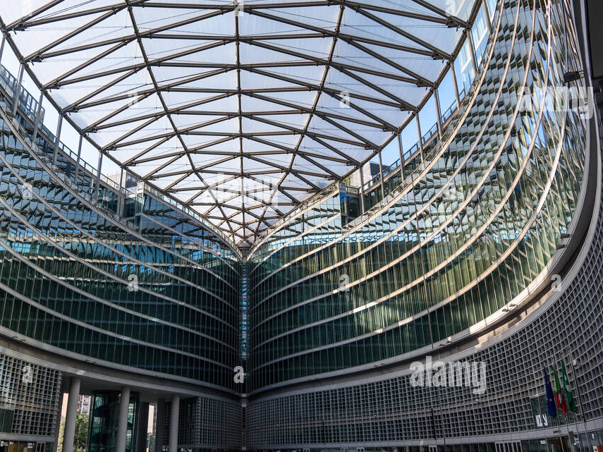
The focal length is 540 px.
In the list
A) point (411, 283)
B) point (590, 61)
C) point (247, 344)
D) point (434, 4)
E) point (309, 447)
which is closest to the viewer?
point (590, 61)

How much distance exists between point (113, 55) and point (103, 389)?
28.3 metres

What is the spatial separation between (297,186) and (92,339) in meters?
27.1

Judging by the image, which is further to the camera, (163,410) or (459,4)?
(163,410)

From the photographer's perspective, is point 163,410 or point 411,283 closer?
point 411,283

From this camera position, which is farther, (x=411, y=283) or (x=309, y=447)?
(x=309, y=447)

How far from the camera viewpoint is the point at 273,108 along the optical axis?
46033 mm

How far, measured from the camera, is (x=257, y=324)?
6206 centimetres

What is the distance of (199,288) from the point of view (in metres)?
55.5

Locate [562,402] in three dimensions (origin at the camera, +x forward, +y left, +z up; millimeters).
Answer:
(19842, -8903, -6081)

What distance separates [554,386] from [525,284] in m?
5.33

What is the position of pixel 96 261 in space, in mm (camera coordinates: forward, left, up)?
(41863, 16403, -2890)

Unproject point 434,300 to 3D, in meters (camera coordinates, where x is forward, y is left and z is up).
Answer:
(39.14, -9.17, -5.17)

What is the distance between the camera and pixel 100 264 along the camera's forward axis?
42.3 metres

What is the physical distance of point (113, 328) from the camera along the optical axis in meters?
42.6

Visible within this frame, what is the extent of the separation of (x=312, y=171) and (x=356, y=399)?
22.0m

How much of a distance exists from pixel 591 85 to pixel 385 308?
3286cm

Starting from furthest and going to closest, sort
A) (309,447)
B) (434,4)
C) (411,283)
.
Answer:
(309,447), (411,283), (434,4)

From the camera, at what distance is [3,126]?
3161 centimetres

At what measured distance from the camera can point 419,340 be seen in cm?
4048

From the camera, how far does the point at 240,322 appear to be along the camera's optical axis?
63.3 m

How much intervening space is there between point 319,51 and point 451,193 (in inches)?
540

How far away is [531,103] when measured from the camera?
23836 mm
